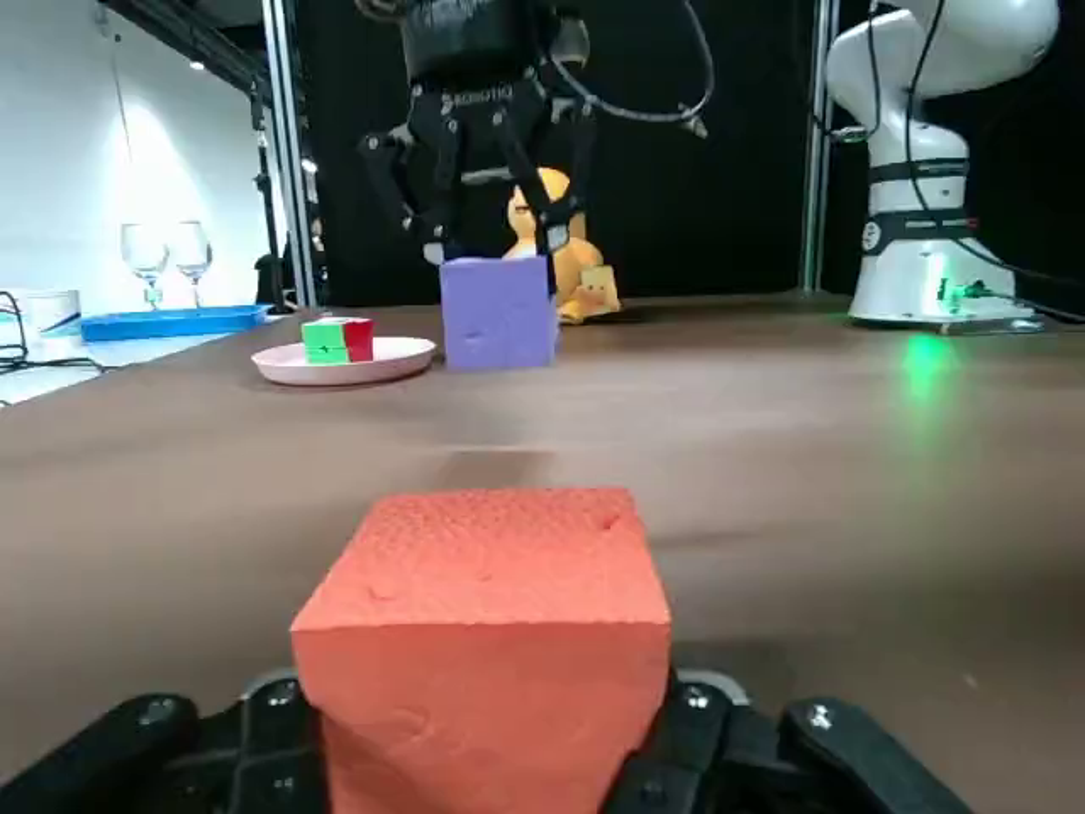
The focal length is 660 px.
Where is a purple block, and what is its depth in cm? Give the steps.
Pixel: (499, 306)
Edge pixels: (443, 313), (556, 313)
Size in pixels = 556 - 443 = 113 px
Physical size ≈ 11.2 cm
Depth = focal length · physical size / size in pixels = 660 · 11.2 / 113 = 65.4 cm
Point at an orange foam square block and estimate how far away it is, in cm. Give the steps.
Pixel: (484, 640)
Edge pixels: (295, 652), (668, 652)
Size in pixels = 668 - 295 = 373 px
Physical size ≈ 5.9 cm
Depth = focal length · physical size / size in pixels = 660 · 5.9 / 373 = 10.4 cm
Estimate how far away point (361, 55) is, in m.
1.359
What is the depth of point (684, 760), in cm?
8.6
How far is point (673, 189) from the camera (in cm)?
147.3
